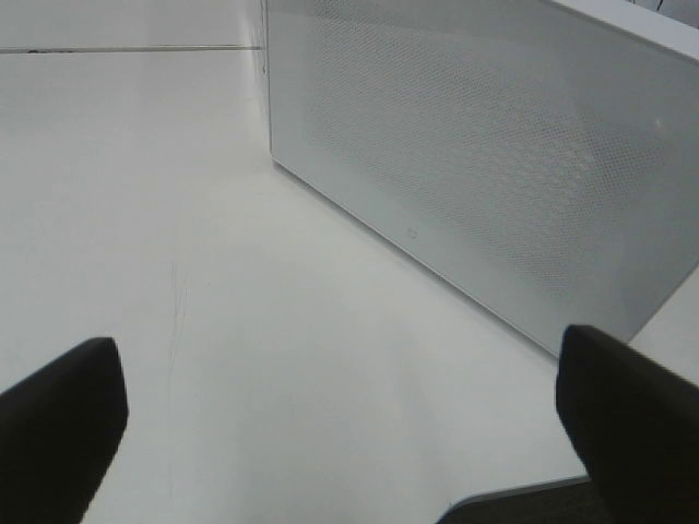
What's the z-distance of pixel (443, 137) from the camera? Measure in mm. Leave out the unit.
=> 360
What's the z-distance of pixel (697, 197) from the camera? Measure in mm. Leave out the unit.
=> 262
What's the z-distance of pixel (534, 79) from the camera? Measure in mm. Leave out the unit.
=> 293
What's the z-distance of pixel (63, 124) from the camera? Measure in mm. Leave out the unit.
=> 550
